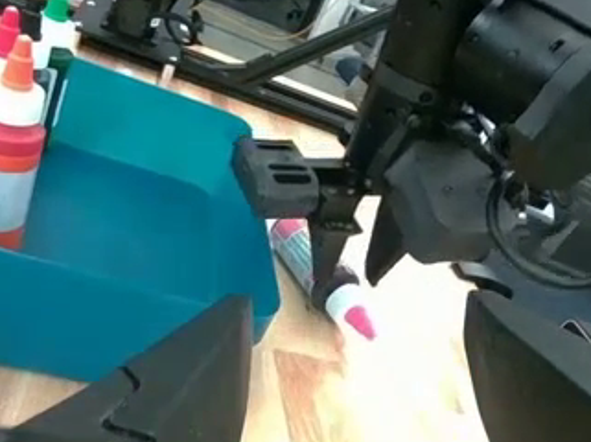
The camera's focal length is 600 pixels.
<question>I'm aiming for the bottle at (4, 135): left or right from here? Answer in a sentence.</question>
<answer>The lateral correction needed for the bottle at (4, 135) is to the left.</answer>
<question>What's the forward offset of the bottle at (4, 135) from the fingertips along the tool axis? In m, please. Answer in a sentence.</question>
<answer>The forward offset of the bottle at (4, 135) from the gripper's fingertips along the approach axis is 0.186 m.</answer>
